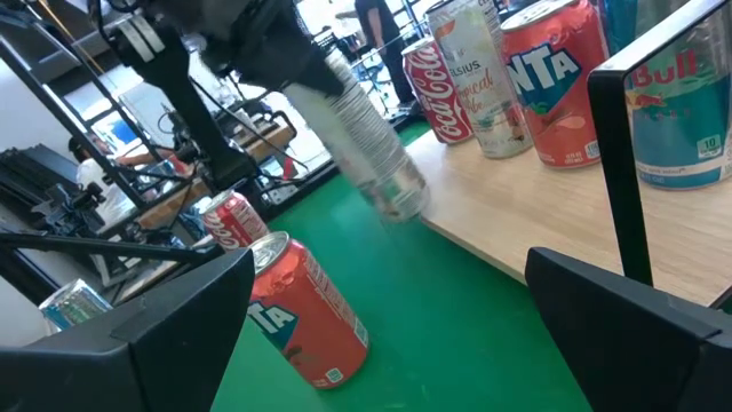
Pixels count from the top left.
Suppose the frame gets spun around a half turn. Would the blue Red Bull can at (677, 96) then be to the right or left of the white can at (455, 17)?
Left.
If the red Coca-Cola can at (426, 69) were nudged slightly rightward in the image, would it get farther sideways from the blue Red Bull can at (677, 96)?
No.
A laser rangefinder at the camera fires one pulse that strikes both the red Coca-Cola can at (426, 69) and the blue Red Bull can at (677, 96). Does the reflection off the red Coca-Cola can at (426, 69) come back earlier?
No.
Which word, right or left, makes 'the white can at (455, 17) is not to the ___ of the gripper' false from the camera's view?
Right.
Compared with the blue Red Bull can at (677, 96), does the white can at (455, 17) need the focus ring turned more toward infinity?
Yes.
Sideways bump of the red Coca-Cola can at (426, 69) with the gripper: trailing edge is left or right, camera view?
Left.
